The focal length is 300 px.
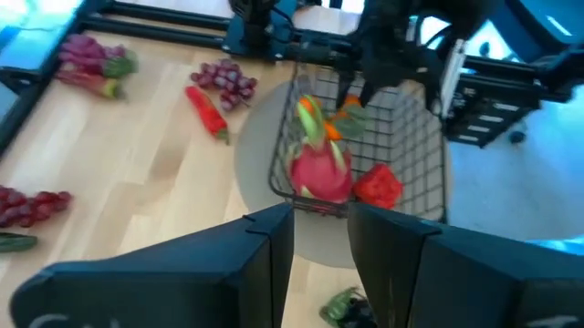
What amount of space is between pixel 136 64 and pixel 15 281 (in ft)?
1.380

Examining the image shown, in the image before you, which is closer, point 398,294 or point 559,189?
point 398,294

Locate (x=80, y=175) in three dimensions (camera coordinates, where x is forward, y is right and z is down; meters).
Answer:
(0.482, -0.353, 0.014)

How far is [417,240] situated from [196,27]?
72.0 centimetres

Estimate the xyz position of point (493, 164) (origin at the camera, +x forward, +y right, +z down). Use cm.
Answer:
(141.2, 95.7, -1.1)

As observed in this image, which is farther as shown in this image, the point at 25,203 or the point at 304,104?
the point at 25,203

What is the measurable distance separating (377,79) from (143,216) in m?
0.395

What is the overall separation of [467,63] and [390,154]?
26.8 centimetres

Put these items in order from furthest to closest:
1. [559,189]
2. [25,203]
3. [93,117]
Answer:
1. [559,189]
2. [93,117]
3. [25,203]

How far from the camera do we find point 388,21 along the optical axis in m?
0.343

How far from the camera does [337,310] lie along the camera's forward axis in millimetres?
367

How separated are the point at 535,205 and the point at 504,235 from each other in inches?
9.33

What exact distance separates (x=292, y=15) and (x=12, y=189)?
0.598 metres

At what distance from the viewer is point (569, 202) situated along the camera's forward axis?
1357 millimetres

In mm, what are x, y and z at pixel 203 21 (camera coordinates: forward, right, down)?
(646, -202, -321)

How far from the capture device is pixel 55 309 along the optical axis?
0.038 metres

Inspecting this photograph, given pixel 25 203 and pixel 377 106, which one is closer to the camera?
pixel 25 203

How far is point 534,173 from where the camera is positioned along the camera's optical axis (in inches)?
55.45

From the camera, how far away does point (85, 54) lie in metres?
0.546

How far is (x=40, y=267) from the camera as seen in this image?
0.414 meters

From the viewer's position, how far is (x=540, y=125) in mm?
1545

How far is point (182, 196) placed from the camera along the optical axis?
0.478 metres

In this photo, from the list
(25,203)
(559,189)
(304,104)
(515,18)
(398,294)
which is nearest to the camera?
(398,294)
